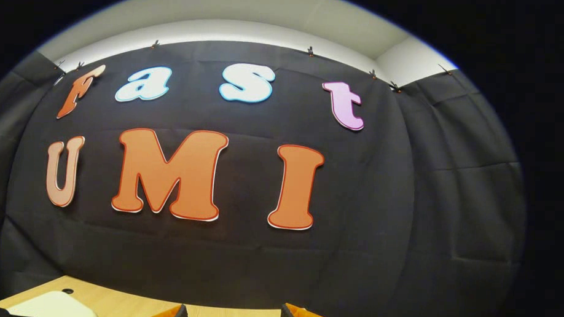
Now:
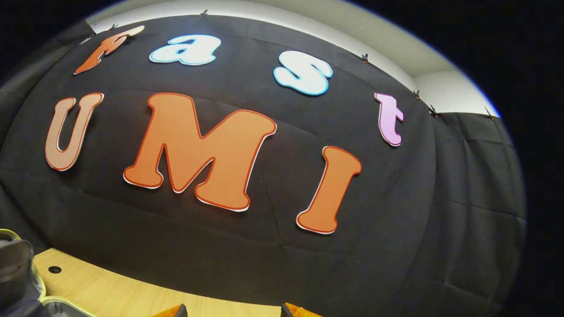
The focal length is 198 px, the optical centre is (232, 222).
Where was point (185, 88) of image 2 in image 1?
[148, 121]
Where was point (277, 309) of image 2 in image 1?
[276, 311]
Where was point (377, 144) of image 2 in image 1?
[337, 132]
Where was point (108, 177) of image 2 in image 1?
[100, 207]
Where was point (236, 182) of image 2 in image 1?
[203, 195]
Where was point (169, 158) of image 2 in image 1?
[144, 184]
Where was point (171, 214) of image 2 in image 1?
[156, 232]
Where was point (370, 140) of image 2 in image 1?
[328, 130]
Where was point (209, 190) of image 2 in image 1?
[182, 206]
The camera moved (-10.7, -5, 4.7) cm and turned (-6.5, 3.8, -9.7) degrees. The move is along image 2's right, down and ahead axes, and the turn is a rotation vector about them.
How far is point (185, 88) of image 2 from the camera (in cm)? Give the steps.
Same point in image 1: (148, 121)
Lens distortion: too large to triangulate
Depth ≈ 40.7 cm
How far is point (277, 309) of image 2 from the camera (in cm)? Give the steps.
Same point in image 1: (276, 311)
Lens distortion: too large to triangulate
Depth ≈ 67.3 cm
